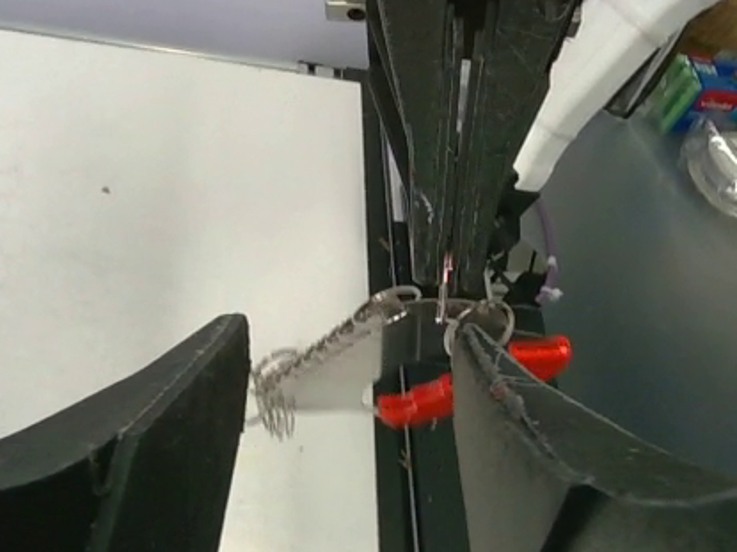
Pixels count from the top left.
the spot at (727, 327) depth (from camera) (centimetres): 69.1
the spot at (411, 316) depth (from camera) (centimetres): 20.1
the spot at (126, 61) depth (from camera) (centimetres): 70.8
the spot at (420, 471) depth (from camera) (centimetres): 53.7
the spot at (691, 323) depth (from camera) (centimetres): 68.4
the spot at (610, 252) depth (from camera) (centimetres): 71.2
